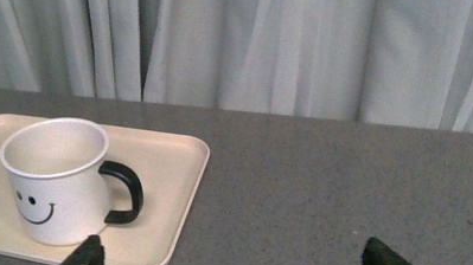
<question>How far is the mug displaced sideways from the gripper fingers? Roughly is fine.</question>
<answer>Maybe 146 millimetres to the left.</answer>
<question>Can you tell how far the mug is from the camera? Roughly is fine.</question>
<answer>Estimated at 466 millimetres.</answer>
